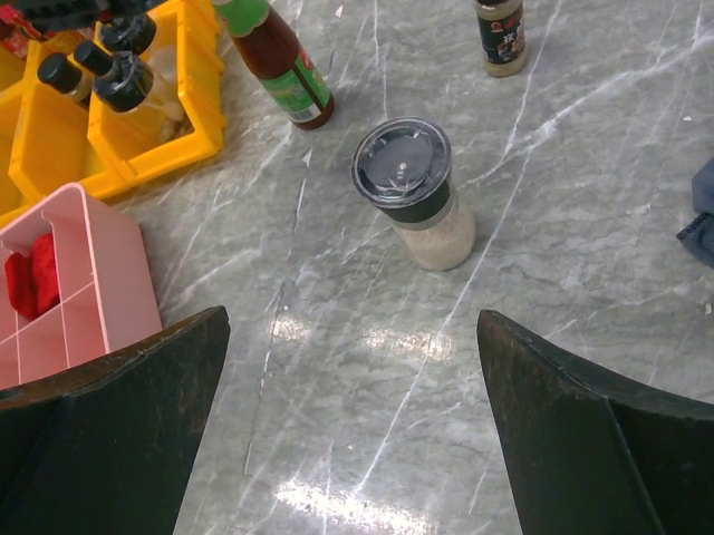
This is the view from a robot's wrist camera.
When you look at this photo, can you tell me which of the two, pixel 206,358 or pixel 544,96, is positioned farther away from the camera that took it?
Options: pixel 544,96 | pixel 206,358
pixel 544,96
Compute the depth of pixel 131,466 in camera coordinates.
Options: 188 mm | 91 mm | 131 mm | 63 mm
91 mm
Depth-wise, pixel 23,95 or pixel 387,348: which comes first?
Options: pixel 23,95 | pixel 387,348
pixel 387,348
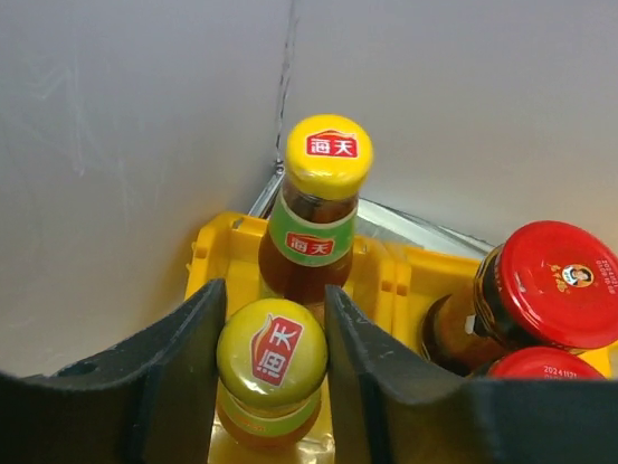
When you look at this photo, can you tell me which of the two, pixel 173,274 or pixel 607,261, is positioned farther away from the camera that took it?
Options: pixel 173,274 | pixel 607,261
pixel 173,274
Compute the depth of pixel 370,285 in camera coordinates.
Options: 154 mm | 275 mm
275 mm
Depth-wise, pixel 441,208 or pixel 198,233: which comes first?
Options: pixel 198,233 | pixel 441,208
pixel 198,233
